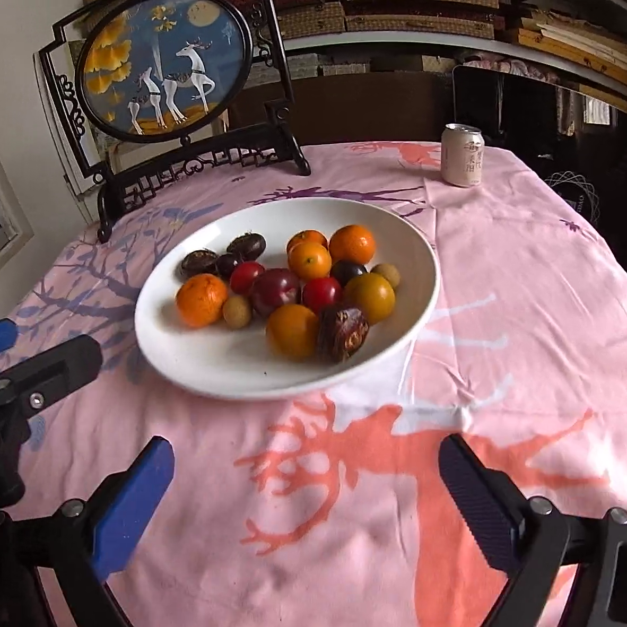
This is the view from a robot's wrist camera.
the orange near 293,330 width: 0.03 m.
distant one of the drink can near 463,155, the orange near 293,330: The drink can.
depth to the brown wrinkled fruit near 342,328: 0.20 m.
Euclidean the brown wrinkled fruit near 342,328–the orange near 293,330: 0.03 m.
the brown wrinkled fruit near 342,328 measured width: 0.03 m.
